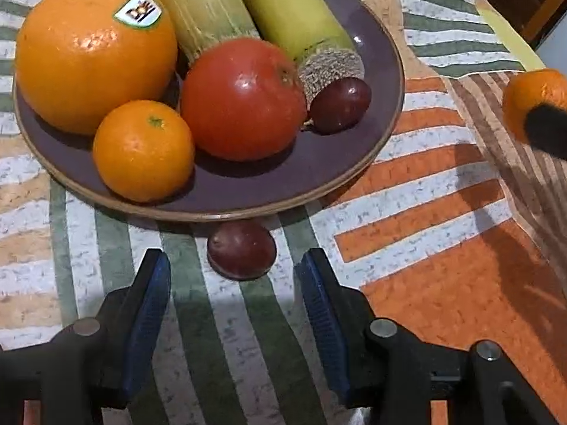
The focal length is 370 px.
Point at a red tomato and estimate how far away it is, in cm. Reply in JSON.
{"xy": [241, 95], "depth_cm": 11.5}
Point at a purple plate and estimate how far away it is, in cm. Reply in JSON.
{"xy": [317, 164], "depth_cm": 13.7}
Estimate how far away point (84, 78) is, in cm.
11.0
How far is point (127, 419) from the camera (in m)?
0.09
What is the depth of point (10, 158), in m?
0.14
